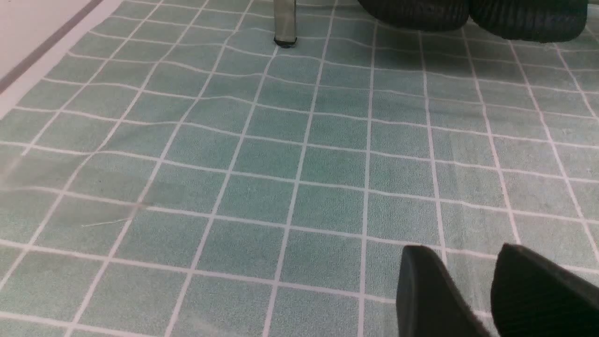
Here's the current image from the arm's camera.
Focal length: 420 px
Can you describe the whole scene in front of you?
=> A green, slightly wrinkled surface with a grid of pale lines fills most of the view, and nothing is lying in the middle of it. Along the top edge there are two dark, rounded shapes and the lower end of a light-coloured post. Your dark gripper fingers reach in from the bottom right corner.
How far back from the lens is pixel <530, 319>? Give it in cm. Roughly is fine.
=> 10 cm
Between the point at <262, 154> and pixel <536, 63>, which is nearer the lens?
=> The point at <262, 154>
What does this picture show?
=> It shows a green surface with a grid of pale lines, with dark rounded objects at the top edge and dark gripper fingers at the bottom right.
